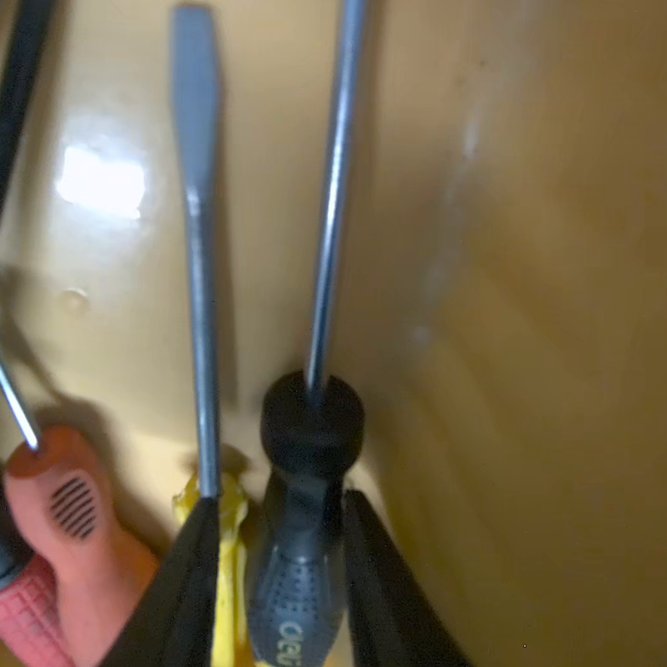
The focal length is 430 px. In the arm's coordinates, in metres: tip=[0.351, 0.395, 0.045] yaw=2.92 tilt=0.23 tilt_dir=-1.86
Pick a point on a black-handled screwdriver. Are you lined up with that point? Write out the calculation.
Black-handled screwdriver: at (308, 419)
Where the gripper would land: (272, 535)
Offset right in the image ≈ 0.007 m
Offset up in the image ≈ 0.026 m
Image right, in the arm's axes = (cos(yaw), sin(yaw)) = (cos(2.92), sin(2.92)) = (-0.976, 0.220)
Image up, in the arm's axes = (-sin(yaw), cos(yaw)) = (-0.220, -0.976)
Move = offset right × image right + offset up × image up = 0.007 × (-0.976, 0.220) + 0.026 × (-0.220, -0.976) = (-0.013, -0.024) m
Target = tip + move = (0.351, 0.395) + (-0.013, -0.024) = (0.338, 0.371) m
Length of the move = √((-0.013)² + (-0.024)²) = 0.027 m
Lined up (within 0.02 m)? 0.027 ≥ 0.02, so no
